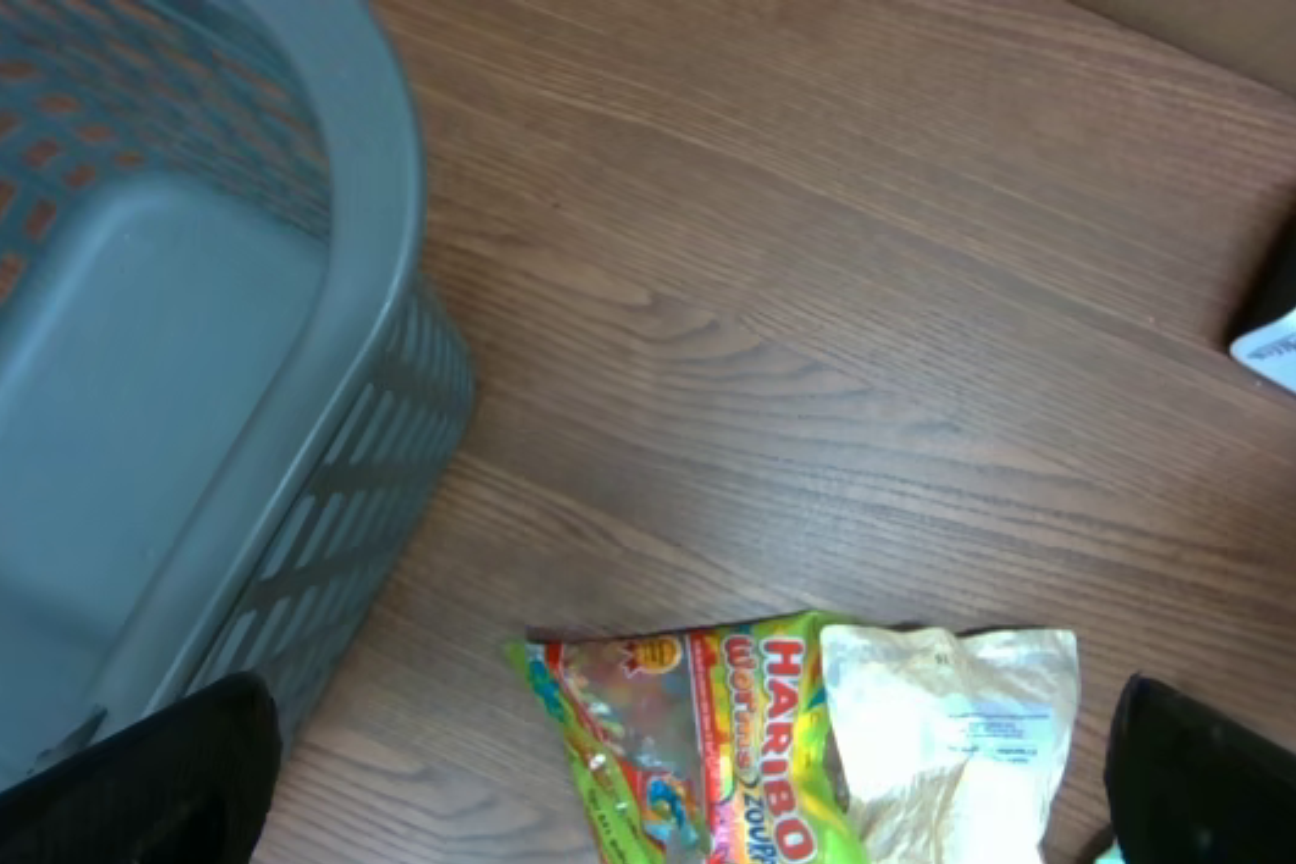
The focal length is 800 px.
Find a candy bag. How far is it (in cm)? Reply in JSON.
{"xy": [682, 730], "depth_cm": 39.4}
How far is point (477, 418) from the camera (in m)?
0.436
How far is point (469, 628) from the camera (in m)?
0.429
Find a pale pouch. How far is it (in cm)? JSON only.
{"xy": [950, 730], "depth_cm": 38.1}
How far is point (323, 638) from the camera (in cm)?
32.8
